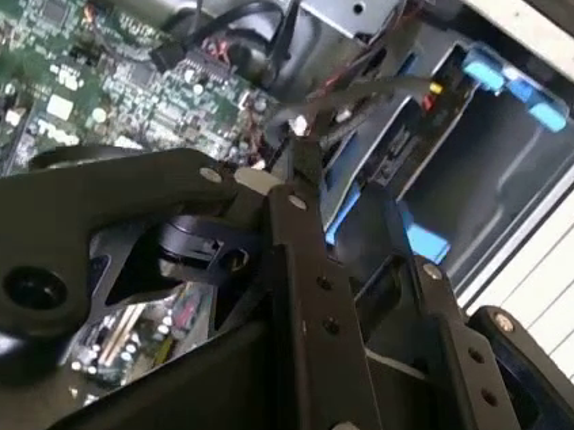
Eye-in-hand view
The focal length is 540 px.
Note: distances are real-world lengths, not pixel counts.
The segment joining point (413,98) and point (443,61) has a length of 19 mm.
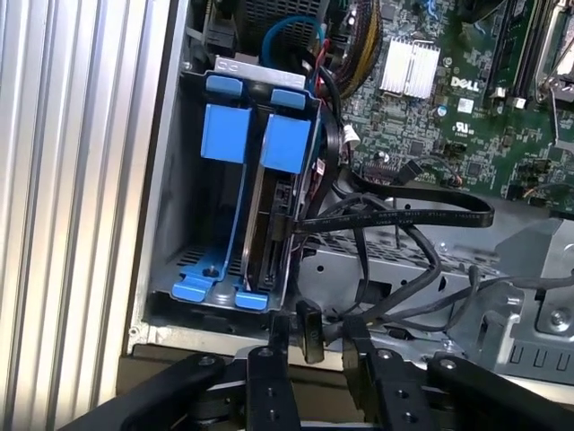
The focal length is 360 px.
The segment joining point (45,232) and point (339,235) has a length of 267 mm.
